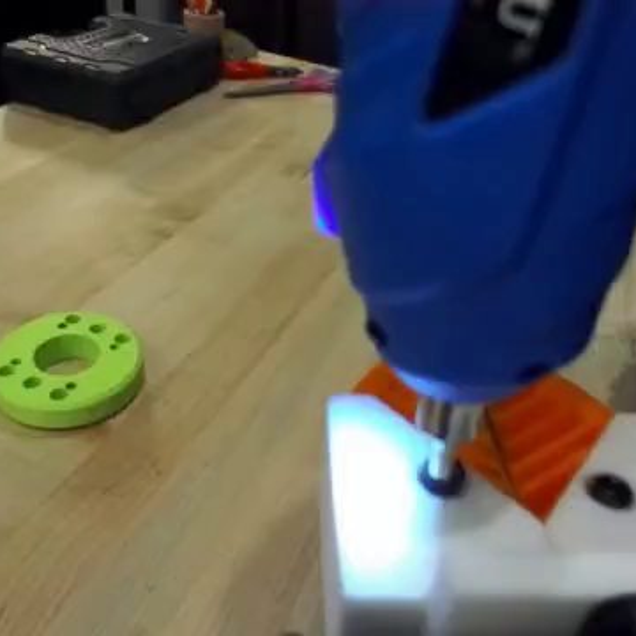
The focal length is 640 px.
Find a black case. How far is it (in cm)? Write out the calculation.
Location: (105, 76)
Edges: (3, 48), (208, 89)
Size in pixels = √((208 - 3)² + (89 - 48)²) = 209 px
True size ≈ 23.7 cm
Distance from the camera = focal length · true size / size in pixels = 640 · 23.7 / 209 = 72.6 cm
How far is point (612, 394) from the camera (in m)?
0.440
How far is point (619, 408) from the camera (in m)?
0.429
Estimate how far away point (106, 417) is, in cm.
37.7
